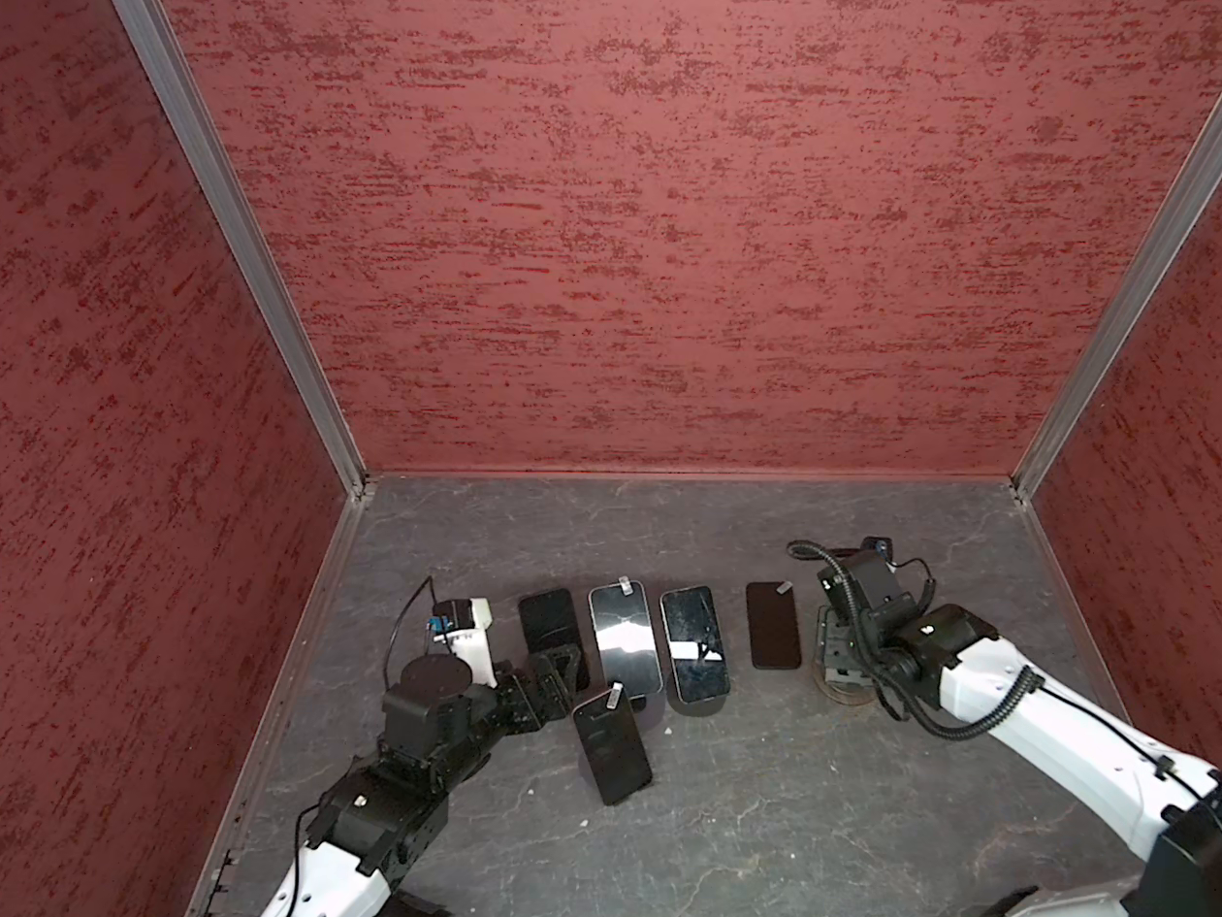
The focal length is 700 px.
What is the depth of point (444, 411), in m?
1.16
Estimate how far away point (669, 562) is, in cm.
112.4
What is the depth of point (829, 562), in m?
0.66
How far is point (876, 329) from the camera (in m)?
1.03
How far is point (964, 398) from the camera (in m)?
1.14
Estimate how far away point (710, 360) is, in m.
1.07
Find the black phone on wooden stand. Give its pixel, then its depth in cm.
(549, 624), 91.6 cm
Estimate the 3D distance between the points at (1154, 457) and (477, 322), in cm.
96.7
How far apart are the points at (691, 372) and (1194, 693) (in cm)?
79.8
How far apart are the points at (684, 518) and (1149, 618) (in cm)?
68.3
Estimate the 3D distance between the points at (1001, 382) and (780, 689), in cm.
60.5
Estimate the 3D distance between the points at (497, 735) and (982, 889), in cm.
60.2
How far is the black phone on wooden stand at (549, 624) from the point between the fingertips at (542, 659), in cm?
14.3
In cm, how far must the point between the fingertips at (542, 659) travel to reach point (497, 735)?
12.9
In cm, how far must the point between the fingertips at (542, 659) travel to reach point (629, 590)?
17.2
